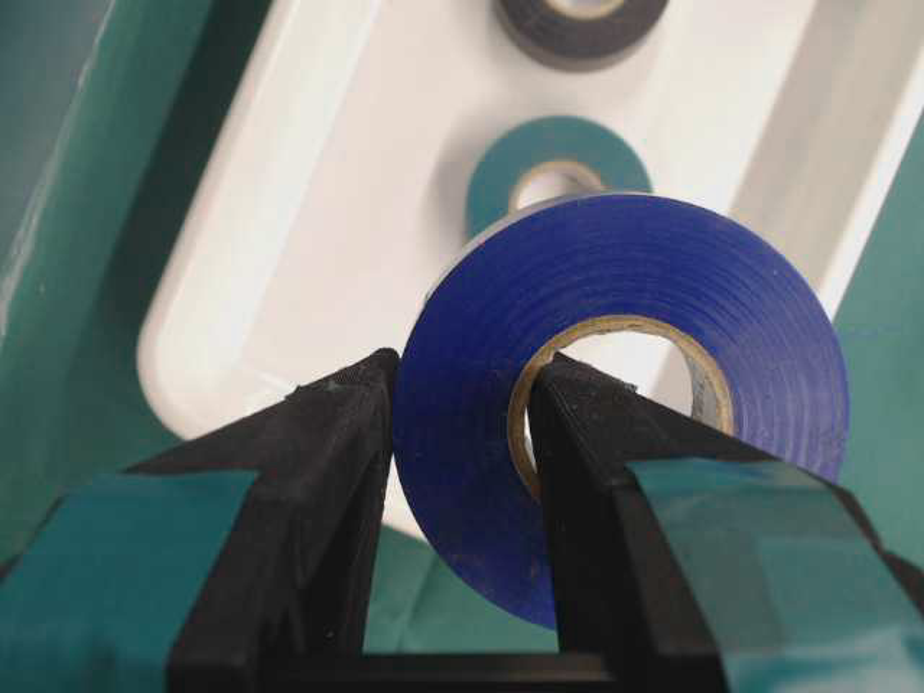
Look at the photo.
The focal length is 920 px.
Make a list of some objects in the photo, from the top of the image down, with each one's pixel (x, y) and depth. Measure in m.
- teal tape roll: [585, 150]; 0.342 m
- white plastic tray: [321, 221]; 0.365 m

